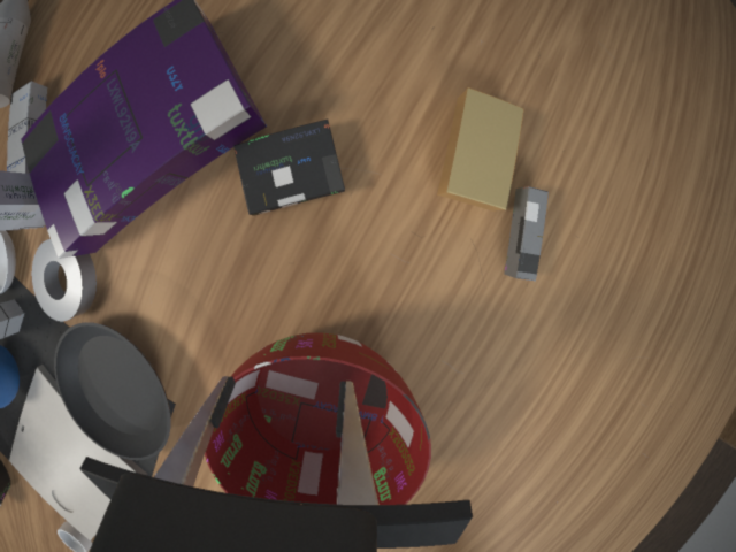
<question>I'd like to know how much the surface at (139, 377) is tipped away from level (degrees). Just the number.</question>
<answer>0</answer>
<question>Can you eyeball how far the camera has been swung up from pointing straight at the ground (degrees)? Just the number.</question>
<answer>9</answer>
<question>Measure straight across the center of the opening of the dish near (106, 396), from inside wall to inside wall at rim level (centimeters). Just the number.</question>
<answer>11.9</answer>
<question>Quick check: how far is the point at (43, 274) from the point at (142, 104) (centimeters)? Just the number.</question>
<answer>16.8</answer>
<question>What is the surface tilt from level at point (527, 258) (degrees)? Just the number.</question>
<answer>1</answer>
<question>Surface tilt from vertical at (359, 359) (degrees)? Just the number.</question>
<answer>1</answer>
